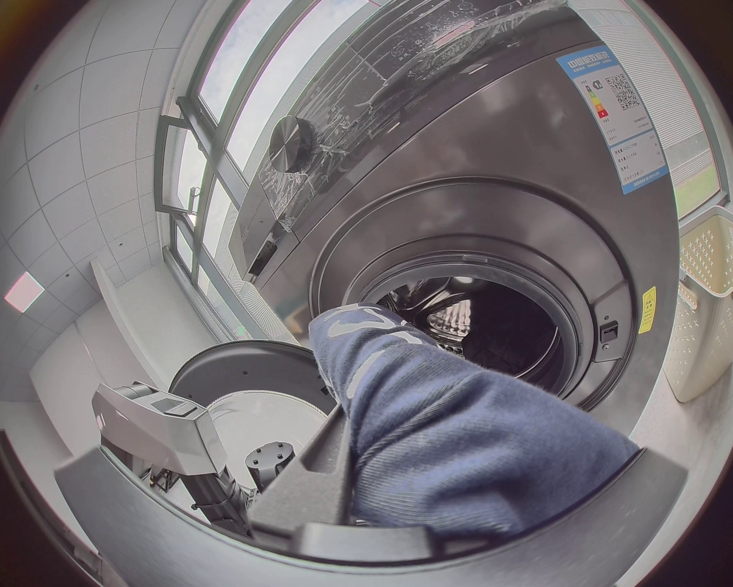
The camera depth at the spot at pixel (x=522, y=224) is 12.8 centimeters.
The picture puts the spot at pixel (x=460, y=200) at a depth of 14.2 centimeters.
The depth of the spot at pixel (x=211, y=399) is 27.0 centimeters.
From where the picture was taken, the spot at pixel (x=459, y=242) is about 16.4 centimeters away.
